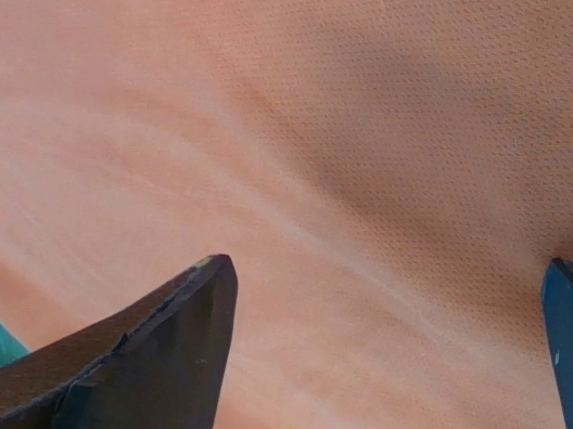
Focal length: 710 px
Question: Camera distance of the point at (421, 363)? Tell me briefly.
Answer: Maybe 188 millimetres.

Question: I want to know how far the point at (293, 410) is from the camera. Tell me briefly.
Answer: 234 millimetres.

Question: By how much does the camera's distance to the point at (271, 105) exceed its distance to the point at (454, 208)? Tell me briefly.
Answer: 25 millimetres behind.

